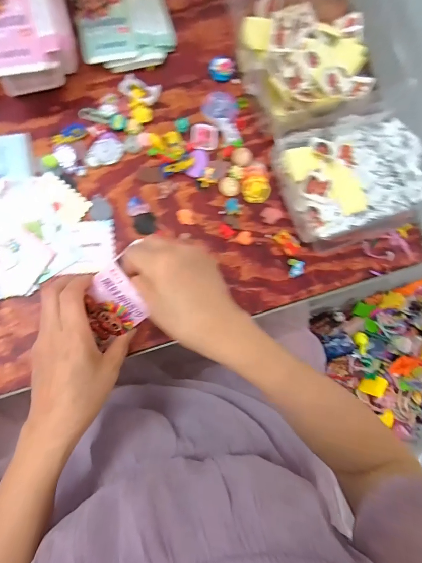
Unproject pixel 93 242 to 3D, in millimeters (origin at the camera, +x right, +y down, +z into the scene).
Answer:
(-143, -46, 384)

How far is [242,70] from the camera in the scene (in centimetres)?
43.4

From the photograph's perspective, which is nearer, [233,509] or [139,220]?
[233,509]

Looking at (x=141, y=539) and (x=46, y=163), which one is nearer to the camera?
(x=141, y=539)

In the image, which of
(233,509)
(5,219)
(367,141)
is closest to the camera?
(233,509)

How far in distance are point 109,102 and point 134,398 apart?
14.91 inches

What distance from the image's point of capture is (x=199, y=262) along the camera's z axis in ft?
0.896

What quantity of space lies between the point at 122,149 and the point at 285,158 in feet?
0.657

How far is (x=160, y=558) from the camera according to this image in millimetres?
190

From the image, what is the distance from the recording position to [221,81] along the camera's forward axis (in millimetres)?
444

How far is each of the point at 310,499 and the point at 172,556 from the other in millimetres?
113

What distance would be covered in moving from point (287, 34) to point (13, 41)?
1.065 ft

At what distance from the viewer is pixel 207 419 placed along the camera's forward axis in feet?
1.267

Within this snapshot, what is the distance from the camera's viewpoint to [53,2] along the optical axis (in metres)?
0.353

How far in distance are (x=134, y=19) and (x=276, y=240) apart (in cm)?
32.3

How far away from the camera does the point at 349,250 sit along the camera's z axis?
1.461ft

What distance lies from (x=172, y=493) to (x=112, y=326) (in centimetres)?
16.9

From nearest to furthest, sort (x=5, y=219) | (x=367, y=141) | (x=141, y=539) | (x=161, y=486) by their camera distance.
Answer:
1. (x=141, y=539)
2. (x=161, y=486)
3. (x=5, y=219)
4. (x=367, y=141)

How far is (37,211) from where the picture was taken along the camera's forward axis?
374 mm

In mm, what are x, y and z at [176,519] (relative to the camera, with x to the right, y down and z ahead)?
(-25, 169, 213)

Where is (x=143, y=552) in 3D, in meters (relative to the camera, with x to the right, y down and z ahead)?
(-0.044, 0.176, 0.193)

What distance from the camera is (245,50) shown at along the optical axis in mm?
422

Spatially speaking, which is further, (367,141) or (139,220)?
(367,141)
